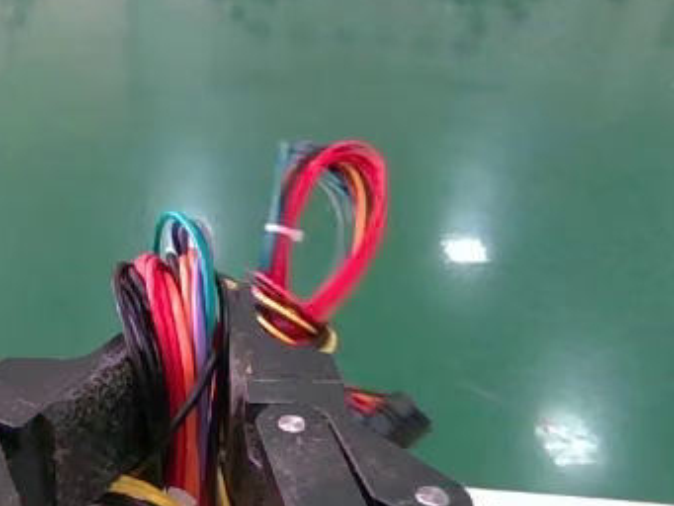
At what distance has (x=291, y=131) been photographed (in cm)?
270.4

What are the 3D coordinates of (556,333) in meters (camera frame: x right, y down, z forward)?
(0.476, 0.185, 2.092)

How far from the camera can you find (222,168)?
2475 millimetres

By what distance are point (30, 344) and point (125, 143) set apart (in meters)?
0.900

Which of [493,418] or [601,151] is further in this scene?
[601,151]

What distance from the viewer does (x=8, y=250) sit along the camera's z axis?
2.037 metres

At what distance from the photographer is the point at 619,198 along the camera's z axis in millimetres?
2588

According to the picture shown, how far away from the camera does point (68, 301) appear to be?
6.299 ft

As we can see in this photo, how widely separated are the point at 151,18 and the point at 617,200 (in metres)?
1.799

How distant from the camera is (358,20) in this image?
3.496 meters

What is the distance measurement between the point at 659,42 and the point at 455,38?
74.1 cm

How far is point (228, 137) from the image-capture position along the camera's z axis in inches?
103.34

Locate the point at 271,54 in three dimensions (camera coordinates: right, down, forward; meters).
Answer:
(-0.248, -0.713, 3.168)

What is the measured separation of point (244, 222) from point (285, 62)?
3.418 ft

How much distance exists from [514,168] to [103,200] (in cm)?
119.0

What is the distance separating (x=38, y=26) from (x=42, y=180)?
111.5 cm

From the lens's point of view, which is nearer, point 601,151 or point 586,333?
point 586,333

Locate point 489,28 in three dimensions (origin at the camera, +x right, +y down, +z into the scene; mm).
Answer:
(544, -843, 3510)

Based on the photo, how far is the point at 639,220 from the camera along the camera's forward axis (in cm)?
251.1

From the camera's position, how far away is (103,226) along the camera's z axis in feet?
7.118
